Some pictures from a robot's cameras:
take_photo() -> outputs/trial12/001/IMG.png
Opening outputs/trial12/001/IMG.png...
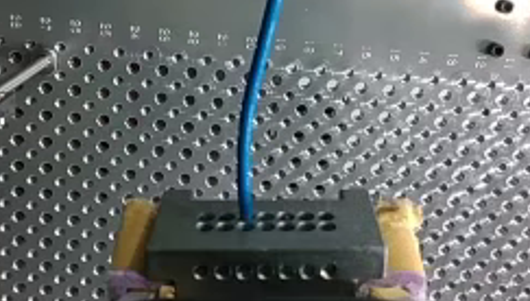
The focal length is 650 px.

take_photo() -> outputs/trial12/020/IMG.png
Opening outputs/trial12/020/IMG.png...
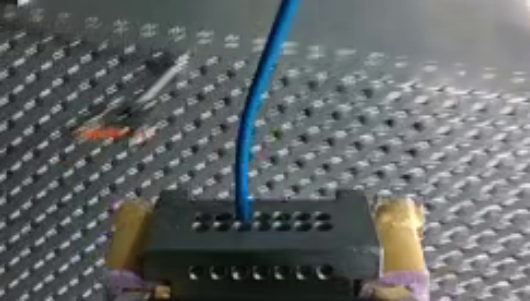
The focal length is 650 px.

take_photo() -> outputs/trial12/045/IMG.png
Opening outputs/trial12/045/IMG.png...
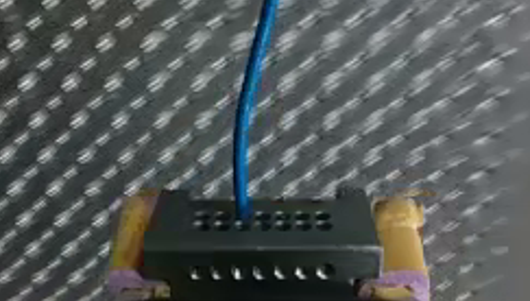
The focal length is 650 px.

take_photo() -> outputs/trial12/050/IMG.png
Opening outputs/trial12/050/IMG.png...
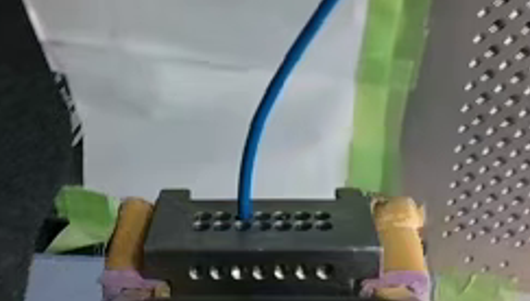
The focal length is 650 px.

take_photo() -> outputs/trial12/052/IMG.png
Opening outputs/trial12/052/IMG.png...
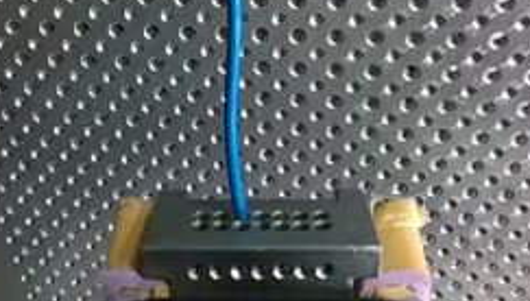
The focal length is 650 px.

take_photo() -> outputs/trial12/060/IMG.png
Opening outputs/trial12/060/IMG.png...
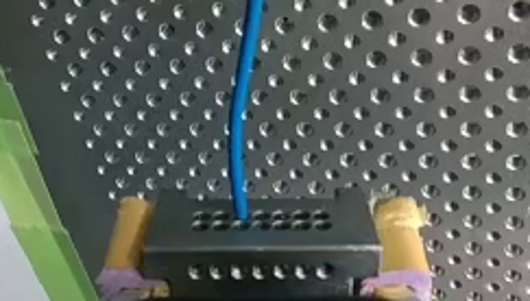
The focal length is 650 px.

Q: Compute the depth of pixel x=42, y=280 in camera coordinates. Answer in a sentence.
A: The camera is separated from pixel x=42, y=280 by 48.6 cm.
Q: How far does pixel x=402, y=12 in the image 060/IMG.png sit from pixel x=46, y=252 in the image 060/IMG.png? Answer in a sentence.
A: distance from pixel x=46, y=252 in the image 060/IMG.png to pixel x=402, y=12 in the image 060/IMG.png is roughly 30.6 cm
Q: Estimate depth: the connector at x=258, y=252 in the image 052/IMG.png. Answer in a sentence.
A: The photo places the connector at x=258, y=252 in the image 052/IMG.png at a depth of 11.2 cm.
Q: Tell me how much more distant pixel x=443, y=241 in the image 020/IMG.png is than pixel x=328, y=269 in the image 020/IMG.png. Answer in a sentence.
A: The difference in camera distance, pixel x=443, y=241 in the image 020/IMG.png minus pixel x=328, y=269 in the image 020/IMG.png, is 38.3 cm.
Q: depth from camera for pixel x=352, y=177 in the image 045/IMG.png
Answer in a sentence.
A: Measured from the camera, pixel x=352, y=177 in the image 045/IMG.png is 32.2 cm away.
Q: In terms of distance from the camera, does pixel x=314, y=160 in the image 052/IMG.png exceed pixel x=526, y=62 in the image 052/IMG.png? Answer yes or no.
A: Yes
